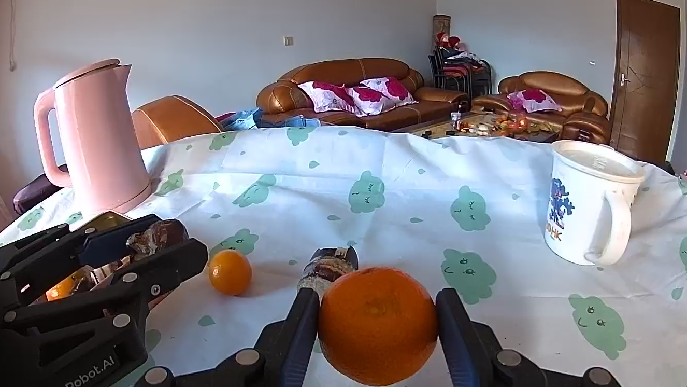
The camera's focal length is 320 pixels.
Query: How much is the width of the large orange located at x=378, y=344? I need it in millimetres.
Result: 42
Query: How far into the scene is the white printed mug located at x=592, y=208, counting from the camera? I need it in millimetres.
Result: 221
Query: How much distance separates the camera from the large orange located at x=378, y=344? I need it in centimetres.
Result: 9.8
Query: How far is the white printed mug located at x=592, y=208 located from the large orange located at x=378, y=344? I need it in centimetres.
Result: 22.3
